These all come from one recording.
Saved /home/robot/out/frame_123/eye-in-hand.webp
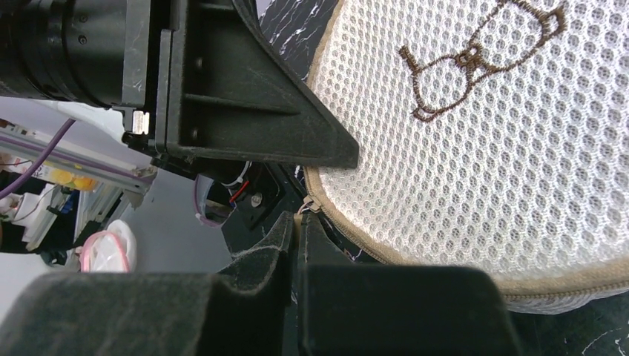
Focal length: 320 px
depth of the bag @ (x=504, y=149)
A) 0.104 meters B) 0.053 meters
A) 0.104 meters
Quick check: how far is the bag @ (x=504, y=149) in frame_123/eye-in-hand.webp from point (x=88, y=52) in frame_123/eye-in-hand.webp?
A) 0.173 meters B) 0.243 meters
A) 0.173 meters
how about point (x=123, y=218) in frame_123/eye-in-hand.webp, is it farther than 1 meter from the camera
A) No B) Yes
A) No
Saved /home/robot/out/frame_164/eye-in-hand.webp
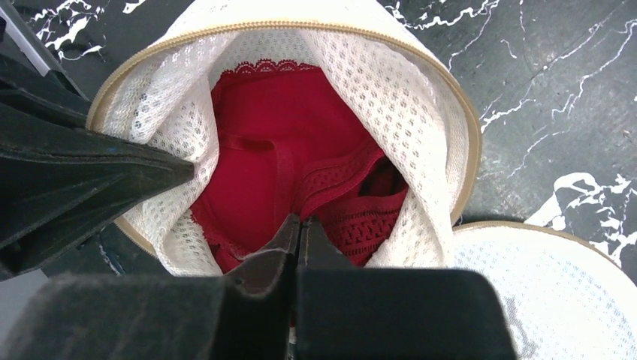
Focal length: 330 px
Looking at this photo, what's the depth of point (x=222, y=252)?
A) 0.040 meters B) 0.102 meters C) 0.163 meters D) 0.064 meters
C) 0.163 meters
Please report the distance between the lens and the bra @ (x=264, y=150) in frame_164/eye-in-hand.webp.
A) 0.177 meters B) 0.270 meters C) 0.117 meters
A) 0.177 meters
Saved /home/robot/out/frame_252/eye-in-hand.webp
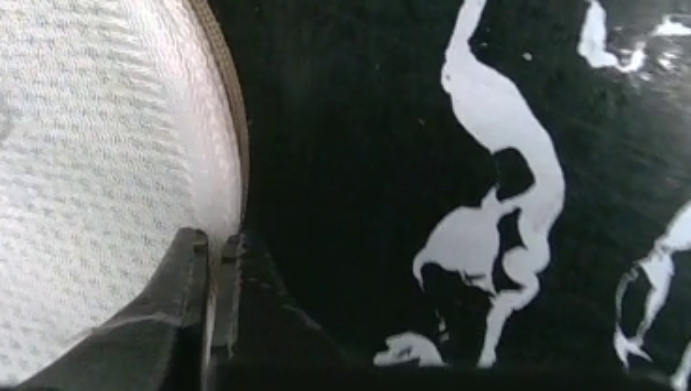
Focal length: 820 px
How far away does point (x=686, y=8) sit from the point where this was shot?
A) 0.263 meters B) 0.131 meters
B) 0.131 meters
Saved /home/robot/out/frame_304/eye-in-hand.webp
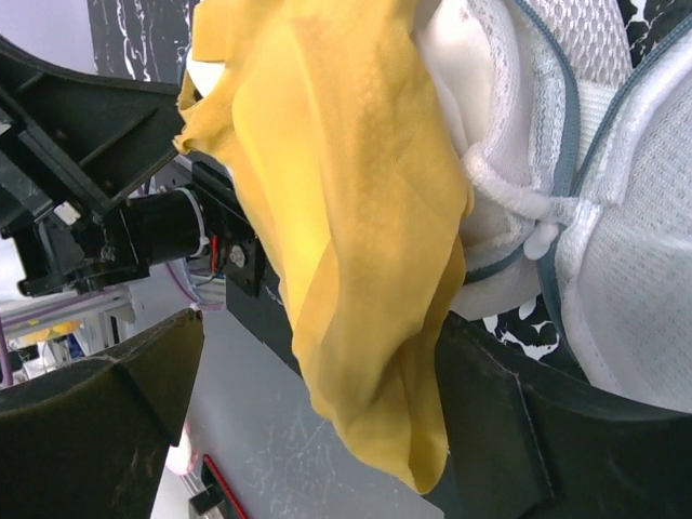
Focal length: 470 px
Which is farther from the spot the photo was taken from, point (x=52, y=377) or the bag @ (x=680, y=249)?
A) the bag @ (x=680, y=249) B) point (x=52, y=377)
A) the bag @ (x=680, y=249)
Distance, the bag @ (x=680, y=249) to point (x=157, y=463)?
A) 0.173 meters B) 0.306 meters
A) 0.173 meters
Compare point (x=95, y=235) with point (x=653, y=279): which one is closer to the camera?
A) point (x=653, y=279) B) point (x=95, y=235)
A) point (x=653, y=279)
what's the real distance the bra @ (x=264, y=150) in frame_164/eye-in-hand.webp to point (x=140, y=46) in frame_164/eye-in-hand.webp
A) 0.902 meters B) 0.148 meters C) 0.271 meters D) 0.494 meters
B) 0.148 meters
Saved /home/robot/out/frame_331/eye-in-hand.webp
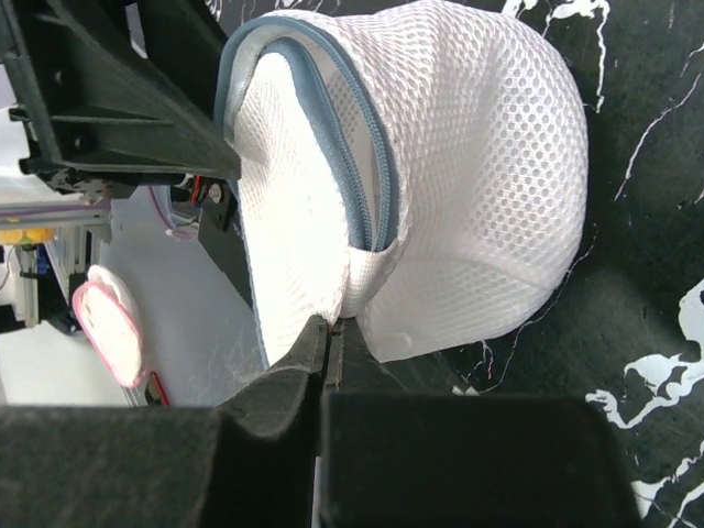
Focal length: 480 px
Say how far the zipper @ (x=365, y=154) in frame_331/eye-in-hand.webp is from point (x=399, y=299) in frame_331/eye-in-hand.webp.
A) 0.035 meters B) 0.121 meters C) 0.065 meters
C) 0.065 meters
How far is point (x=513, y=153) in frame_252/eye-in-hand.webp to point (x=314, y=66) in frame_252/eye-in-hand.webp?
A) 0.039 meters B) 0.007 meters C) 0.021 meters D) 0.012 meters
A) 0.039 meters
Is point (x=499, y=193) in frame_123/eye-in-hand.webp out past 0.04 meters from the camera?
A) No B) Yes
B) Yes
